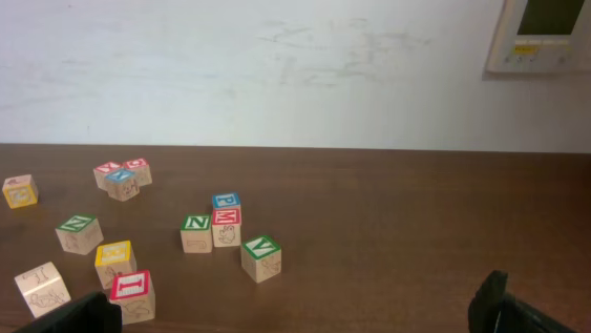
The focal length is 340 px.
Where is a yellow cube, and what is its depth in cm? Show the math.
Pixel: (20, 188)
Edges: (17, 177), (23, 205)
Size in the image = sqrt((23 - 17)^2 + (205 - 177)^2) = 29 px
Physical size: about 3.9 cm
Distance = focal length * physical size / size in the image = 340 * 3.9 / 29 = 45.7 cm
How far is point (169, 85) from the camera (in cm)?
57.6
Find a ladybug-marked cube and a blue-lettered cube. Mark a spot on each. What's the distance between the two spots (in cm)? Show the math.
Ladybug-marked cube: pixel (260, 250), depth: about 33.0 cm
Blue-lettered cube: pixel (123, 188), depth: about 45.7 cm
Difference across the image: about 20.0 cm
Depth difference = 45.7 - 33.0 = 12.7 cm
Straight-line distance = sqrt(difference across the image^2 + depth difference^2) = sqrt(20.0^2 + 12.7^2) = 23.7 cm
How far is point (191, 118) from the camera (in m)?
0.604
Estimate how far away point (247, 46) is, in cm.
54.2
